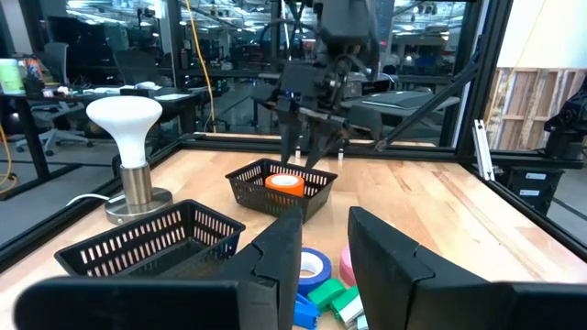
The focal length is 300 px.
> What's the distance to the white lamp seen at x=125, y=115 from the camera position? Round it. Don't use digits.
Forty centimetres
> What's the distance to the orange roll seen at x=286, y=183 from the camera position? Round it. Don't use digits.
Forty-eight centimetres
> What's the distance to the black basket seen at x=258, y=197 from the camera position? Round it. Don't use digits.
Forty-eight centimetres
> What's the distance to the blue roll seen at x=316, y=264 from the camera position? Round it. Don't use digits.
Thirty-five centimetres
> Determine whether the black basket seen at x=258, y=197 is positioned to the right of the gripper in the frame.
No
